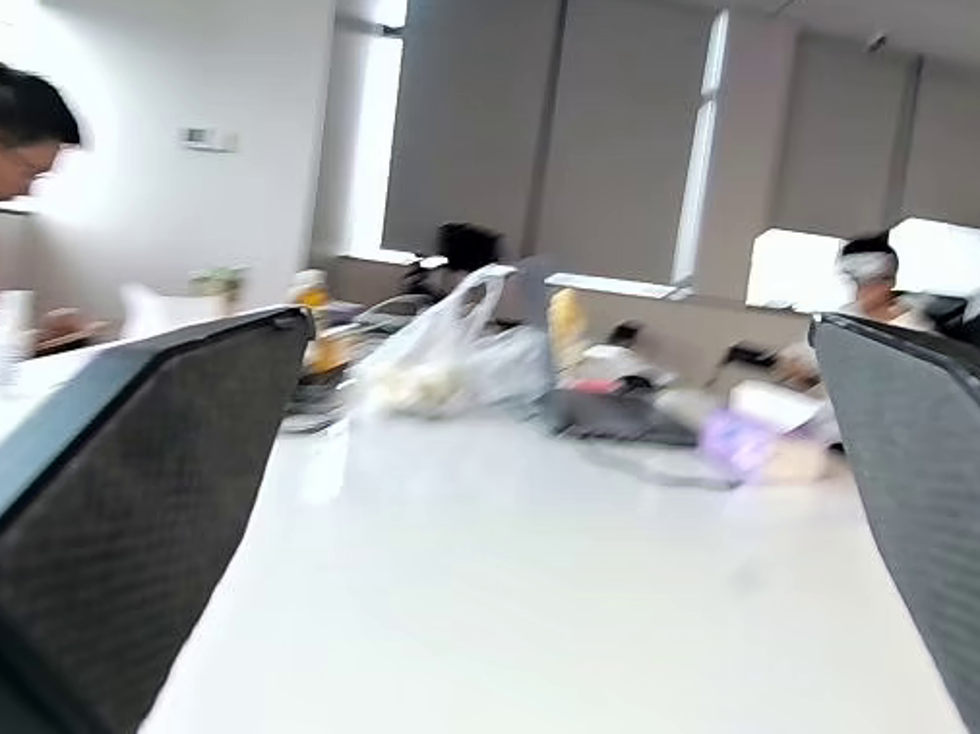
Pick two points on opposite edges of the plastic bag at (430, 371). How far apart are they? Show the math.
Physical span ~ 23.9 cm
Endpoints: (370, 402), (521, 327)
Apparent span = sqrt((521 - 370)**2 + (402 - 327)**2) = 169 px
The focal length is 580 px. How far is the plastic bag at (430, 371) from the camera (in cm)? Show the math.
Depth = focal length * physical span / apparent span = 580 * 23.9 / 169 = 82.0 cm
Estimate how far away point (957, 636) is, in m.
0.061
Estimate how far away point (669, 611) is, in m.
0.398
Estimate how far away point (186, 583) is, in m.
0.066
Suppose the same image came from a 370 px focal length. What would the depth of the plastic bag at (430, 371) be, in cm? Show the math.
Depth = focal length * physical span / apparent span = 370 * 23.9 / 169 = 52.3 cm
